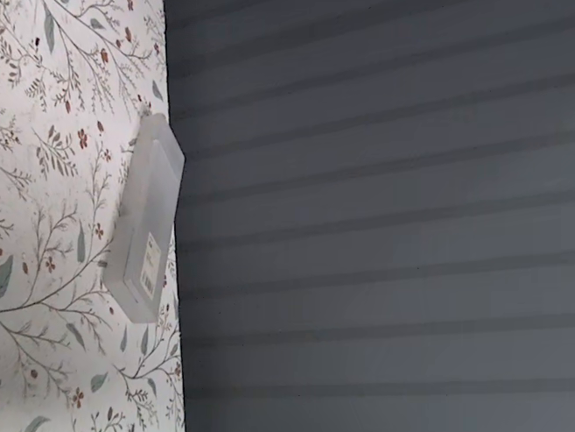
What's the range from the camera to point (x=216, y=401)? I need it in centimetres. Tell me briefly.
Answer: Approximately 69.0 cm.
What's the range from the camera to point (x=285, y=155)? I need it in centimetres. Tell me briefly.
Answer: Approximately 72.8 cm.
What's the range from the camera to point (x=87, y=59)? I need it in centimetres. Tell me briefly.
Answer: Approximately 52.4 cm.
What's the range from the camera to point (x=315, y=204)? I need it in centimetres. Tell me briefly.
Answer: Approximately 71.0 cm.
What's the range from the camera to point (x=6, y=405)? I need it in centimetres. Tell me briefly.
Answer: Approximately 35.3 cm.
What's the range from the camera to point (x=87, y=385)? I need it in centimetres. Tell me briefly.
Answer: Approximately 45.4 cm.
